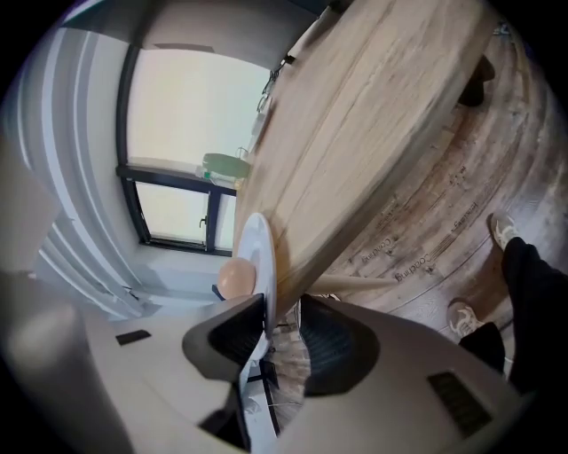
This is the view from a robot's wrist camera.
the camera and the spot at pixel (201, 196) more than 60 cm apart? Answer: yep
Is the spot at pixel (398, 204) more remote from the camera than the spot at pixel (357, 269)? Answer: nope
Can you tell how far the spot at pixel (215, 142) is from the camera? Roughly is fine. Answer: 78 cm
40 cm — is the spot at pixel (364, 275) closer than that to the camera? Answer: nope
